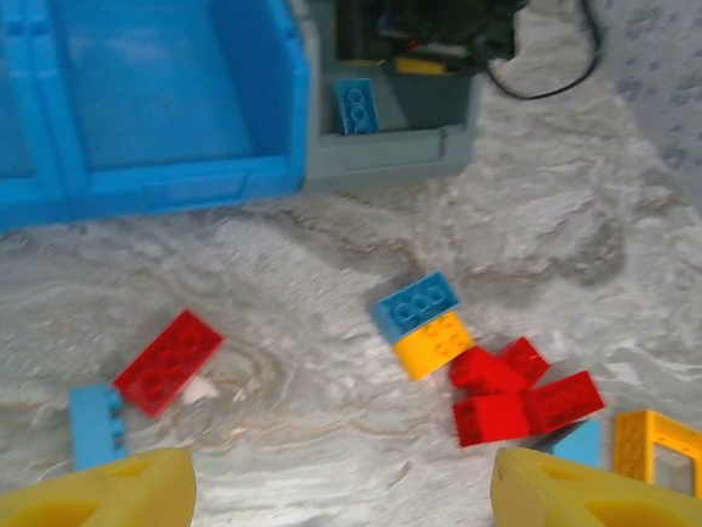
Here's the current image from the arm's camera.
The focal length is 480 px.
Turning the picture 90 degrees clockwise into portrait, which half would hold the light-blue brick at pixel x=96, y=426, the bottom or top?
top
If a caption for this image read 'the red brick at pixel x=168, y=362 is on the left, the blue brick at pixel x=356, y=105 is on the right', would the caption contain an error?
no
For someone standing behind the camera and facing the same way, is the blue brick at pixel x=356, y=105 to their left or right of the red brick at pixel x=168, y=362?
right
